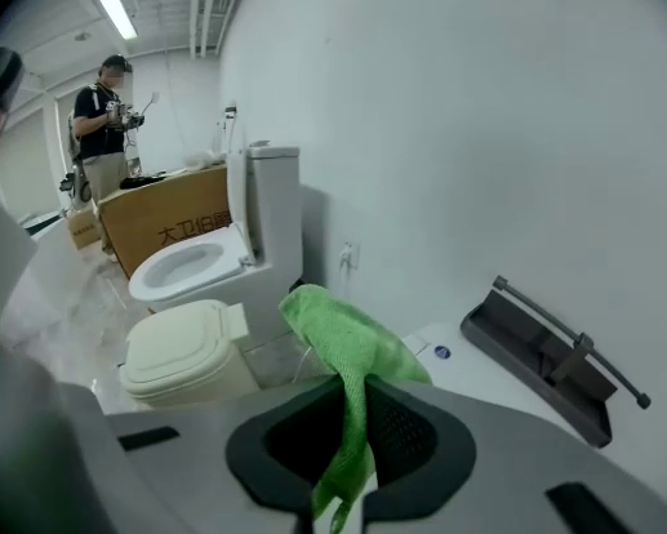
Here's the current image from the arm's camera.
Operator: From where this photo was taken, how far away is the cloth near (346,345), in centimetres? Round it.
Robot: 10 cm
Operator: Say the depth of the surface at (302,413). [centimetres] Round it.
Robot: 7 cm
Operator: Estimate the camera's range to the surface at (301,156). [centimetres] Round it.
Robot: 68 cm
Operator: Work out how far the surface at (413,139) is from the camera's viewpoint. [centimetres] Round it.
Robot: 30 cm
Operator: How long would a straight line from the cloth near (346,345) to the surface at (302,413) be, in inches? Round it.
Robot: 2 in
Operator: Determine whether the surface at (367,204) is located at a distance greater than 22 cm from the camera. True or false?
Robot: True
